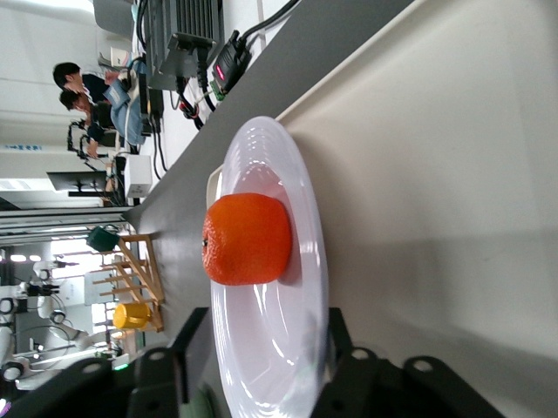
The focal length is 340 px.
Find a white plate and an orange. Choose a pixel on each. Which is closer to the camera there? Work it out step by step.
White plate: pixel (270, 326), depth ≈ 27.4 cm
Orange: pixel (247, 226), depth ≈ 21.7 cm
Comparison: 21.7 < 27.4
Closer to the camera: orange
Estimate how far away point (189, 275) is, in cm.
58.7
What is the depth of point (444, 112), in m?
0.142
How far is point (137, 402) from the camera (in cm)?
8.8
